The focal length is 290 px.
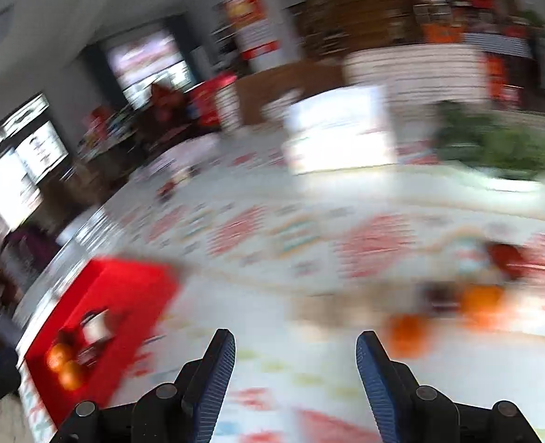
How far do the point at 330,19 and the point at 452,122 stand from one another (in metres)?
3.910

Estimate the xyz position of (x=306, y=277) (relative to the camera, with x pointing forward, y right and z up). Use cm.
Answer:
(26.8, 3.2, -5.3)

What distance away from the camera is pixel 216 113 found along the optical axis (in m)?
2.800

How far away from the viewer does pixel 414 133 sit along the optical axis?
438 millimetres

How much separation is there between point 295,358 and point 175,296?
178 millimetres

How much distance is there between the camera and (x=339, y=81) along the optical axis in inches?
32.75

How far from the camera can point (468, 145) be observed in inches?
11.02

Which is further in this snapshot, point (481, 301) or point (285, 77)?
point (285, 77)

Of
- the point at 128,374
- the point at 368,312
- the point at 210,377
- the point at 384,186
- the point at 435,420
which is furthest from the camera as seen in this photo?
the point at 384,186

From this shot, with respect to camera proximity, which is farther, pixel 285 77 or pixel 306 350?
pixel 285 77

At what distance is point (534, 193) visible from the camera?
0.233m

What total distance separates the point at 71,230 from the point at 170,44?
4.293 metres

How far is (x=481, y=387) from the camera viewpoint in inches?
4.98

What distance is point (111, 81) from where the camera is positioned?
4554 millimetres

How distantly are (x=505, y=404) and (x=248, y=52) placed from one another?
2.956 meters

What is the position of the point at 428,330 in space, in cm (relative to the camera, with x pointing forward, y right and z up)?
(17.8, 11.5, -7.8)

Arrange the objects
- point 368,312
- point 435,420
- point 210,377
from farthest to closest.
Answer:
point 368,312, point 210,377, point 435,420

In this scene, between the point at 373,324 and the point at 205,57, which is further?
the point at 205,57

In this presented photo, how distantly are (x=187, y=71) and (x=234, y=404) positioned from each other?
6599 millimetres

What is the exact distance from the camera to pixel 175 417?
2.35 inches

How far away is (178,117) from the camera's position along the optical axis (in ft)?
11.590

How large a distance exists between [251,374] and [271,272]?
112 mm

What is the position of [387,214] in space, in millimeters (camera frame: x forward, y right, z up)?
(298, 126, 10)
